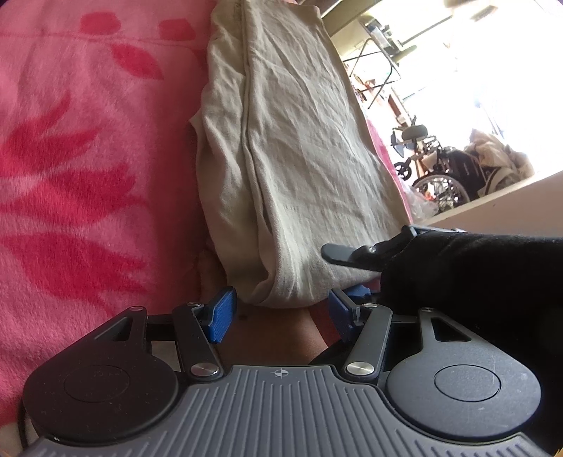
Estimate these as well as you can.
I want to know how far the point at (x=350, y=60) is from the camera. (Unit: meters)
It's about 1.785 meters away.
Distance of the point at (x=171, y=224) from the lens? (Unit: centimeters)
The camera is 14.8 centimeters from the point at (x=171, y=224).
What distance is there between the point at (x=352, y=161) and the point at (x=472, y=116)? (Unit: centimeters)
The distance is about 274.5 centimeters.
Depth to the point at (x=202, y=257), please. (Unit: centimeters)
Estimated at 16.1 centimeters.
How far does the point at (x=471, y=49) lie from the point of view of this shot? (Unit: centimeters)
I'd say 163.6 centimeters.
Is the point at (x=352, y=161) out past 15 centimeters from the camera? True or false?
true
